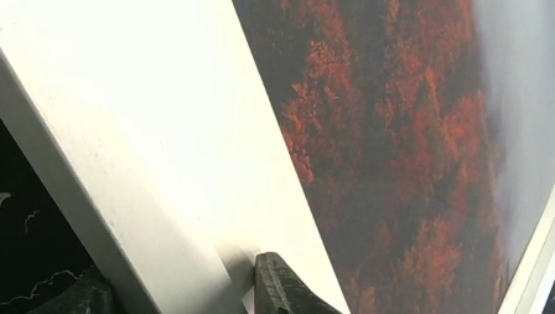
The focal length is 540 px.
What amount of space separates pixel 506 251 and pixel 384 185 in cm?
14.9

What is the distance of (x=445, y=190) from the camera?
26.6 centimetres

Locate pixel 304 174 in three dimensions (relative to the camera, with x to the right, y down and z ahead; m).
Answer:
(0.009, 0.006, 0.183)

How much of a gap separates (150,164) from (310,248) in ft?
0.269

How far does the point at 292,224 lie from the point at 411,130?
0.289ft

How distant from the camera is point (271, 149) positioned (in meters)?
0.170

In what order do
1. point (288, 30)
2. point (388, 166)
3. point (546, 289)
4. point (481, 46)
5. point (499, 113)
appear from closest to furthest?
point (288, 30) < point (388, 166) < point (481, 46) < point (499, 113) < point (546, 289)

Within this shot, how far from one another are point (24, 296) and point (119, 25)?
10.3cm

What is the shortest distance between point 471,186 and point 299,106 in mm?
146

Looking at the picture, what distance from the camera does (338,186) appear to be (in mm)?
199

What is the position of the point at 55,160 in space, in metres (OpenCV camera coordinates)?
(-0.045, 0.001, 0.104)

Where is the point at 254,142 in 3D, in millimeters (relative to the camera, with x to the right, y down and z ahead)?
(-7, -4, 163)

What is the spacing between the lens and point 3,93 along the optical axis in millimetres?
100

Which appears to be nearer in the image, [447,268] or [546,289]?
[447,268]

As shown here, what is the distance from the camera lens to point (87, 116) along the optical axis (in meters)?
0.108

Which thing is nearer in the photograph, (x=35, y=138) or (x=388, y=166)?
(x=35, y=138)

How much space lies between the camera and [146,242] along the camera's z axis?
118 mm

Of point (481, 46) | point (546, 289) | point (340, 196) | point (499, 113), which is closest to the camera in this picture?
point (340, 196)

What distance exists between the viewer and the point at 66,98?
0.104 metres

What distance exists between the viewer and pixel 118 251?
0.372 ft

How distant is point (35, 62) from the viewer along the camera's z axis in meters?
0.099

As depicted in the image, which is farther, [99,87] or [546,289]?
[546,289]

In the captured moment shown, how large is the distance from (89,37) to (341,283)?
0.424 feet
